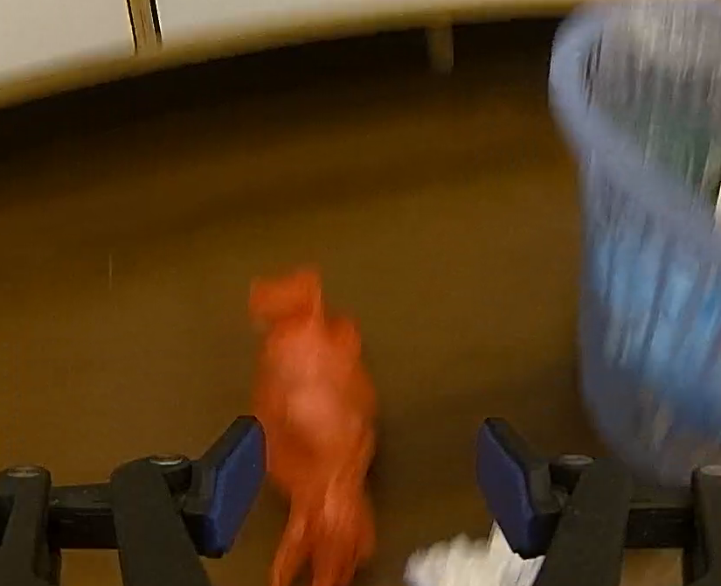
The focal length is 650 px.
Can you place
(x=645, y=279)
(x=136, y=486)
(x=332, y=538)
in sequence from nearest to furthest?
(x=136, y=486)
(x=645, y=279)
(x=332, y=538)

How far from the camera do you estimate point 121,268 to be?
0.470 metres

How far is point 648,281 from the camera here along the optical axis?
0.238 meters

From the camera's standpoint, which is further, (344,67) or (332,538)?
(344,67)

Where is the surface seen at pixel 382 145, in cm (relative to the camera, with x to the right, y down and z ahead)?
(2.0, -13.7, 59.9)

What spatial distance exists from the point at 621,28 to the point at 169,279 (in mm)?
342

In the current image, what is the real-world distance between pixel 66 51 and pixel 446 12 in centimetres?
33.8

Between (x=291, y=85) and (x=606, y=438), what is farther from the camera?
(x=291, y=85)

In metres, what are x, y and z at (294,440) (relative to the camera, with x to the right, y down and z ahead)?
(-0.032, 0.072, 0.313)

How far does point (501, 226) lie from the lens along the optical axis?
19.69 inches

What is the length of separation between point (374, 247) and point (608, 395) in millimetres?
224

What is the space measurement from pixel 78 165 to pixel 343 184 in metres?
0.265

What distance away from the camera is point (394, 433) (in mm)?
359

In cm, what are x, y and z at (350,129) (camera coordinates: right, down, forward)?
(-1.0, -15.9, 62.3)

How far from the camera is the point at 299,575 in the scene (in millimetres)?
289

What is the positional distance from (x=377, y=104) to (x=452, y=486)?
446 mm

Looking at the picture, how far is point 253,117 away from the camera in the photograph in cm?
64.5

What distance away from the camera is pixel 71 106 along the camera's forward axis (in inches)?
27.25

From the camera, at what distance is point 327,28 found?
1.765ft

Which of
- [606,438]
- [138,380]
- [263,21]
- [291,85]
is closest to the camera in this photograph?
[606,438]

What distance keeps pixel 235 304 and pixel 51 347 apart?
5.19 inches

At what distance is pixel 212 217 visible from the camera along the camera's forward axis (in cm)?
51.7

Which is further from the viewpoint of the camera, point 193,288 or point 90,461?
point 193,288
